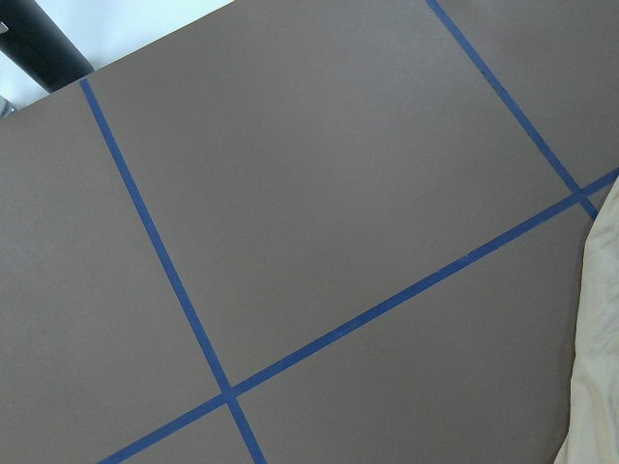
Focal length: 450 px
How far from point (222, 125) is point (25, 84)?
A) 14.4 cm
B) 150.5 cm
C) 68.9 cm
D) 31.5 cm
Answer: D) 31.5 cm
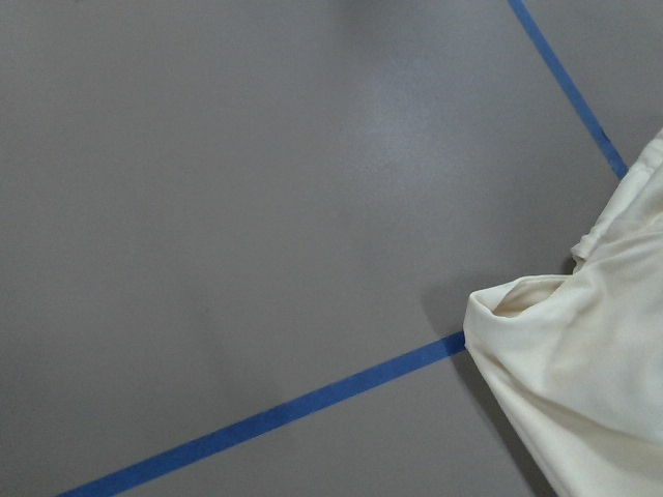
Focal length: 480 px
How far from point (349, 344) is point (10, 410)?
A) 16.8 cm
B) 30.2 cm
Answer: A) 16.8 cm
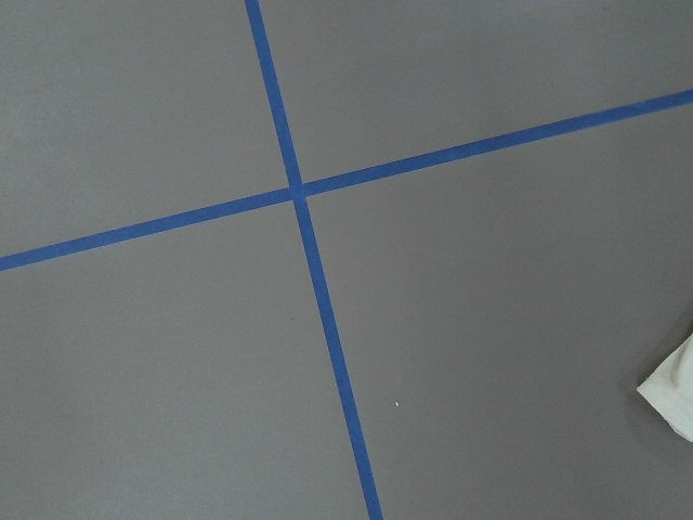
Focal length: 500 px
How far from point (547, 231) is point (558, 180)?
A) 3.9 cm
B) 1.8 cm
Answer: A) 3.9 cm
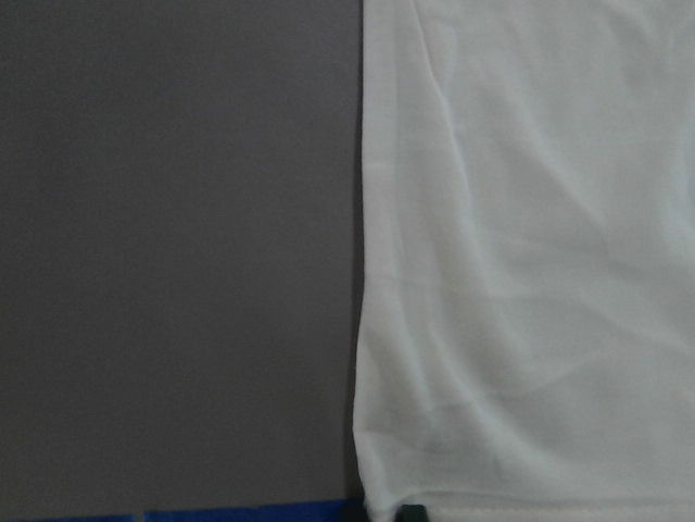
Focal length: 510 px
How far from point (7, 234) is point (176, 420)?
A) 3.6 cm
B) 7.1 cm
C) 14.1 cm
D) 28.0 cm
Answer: B) 7.1 cm
